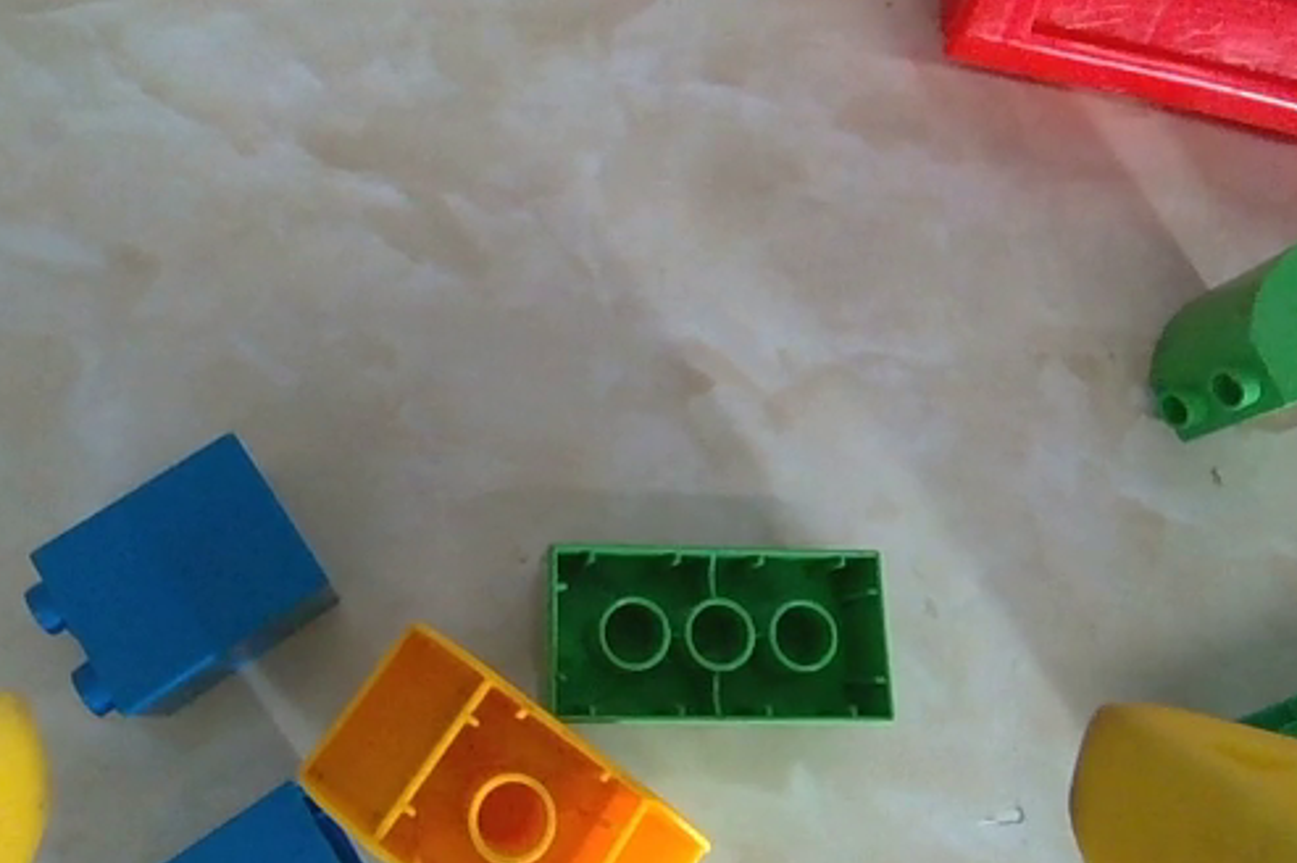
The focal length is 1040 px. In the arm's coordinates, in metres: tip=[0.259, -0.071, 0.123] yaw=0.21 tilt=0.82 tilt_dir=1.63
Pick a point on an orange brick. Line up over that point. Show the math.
Orange brick: at (506, 835)
Where the gripper would land: (482, 752)
Gap right in the picture ~ 0.004 m
Gap up in the picture ~ -0.012 m
Picture right, in the arm's axes = (cos(yaw), sin(yaw)) = (cos(0.21), sin(0.21)) = (0.978, 0.208)
Picture up, in the arm's axes = (-sin(yaw), cos(yaw)) = (-0.208, 0.978)
Move = gap right * picture right + gap up * picture up = 0.004 * (0.978, 0.208) + (-0.012) * (-0.208, 0.978) = (0.006, -0.011) m
Goal = tip + move = (0.259, -0.071) + (0.006, -0.011) = (0.265, -0.082) m
Distance to move = sqrt(0.006**2 + (-0.011)**2) = 0.013 m
Lined up before the move (within 0.02 m)? 0.013 < 0.02, so yes
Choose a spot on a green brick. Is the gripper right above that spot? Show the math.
Green brick: at (714, 635)
Where the gripper would land: (482, 752)
Gap right in the picture ~ 0.045 m
Gap up in the picture ~ 0.021 m
Picture right, in the arm's axes = (cos(yaw), sin(yaw)) = (cos(0.21), sin(0.21)) = (0.978, 0.208)
Picture up, in the arm's axes = (-sin(yaw), cos(yaw)) = (-0.208, 0.978)
Move = gap right * picture right + gap up * picture up = 0.045 * (0.978, 0.208) + 0.021 * (-0.208, 0.978) = (0.040, 0.030) m
Goal = tip + move = (0.259, -0.071) + (0.040, 0.030) = (0.299, -0.041) m
Distance to move = sqrt(0.040**2 + 0.030**2) = 0.050 m
Lined up (within 0.02 m)? 0.050 >= 0.02, so no
